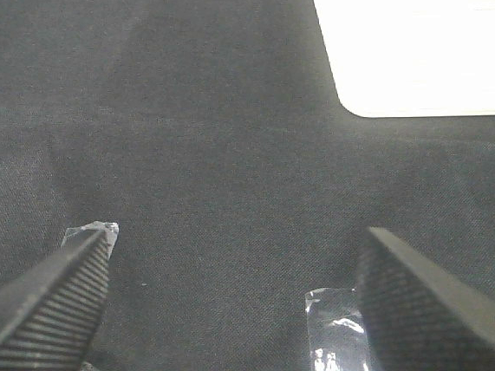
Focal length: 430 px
- does the dark grey cloth at pixel (152, 94) fall within 25 cm of gripper tips
- No.
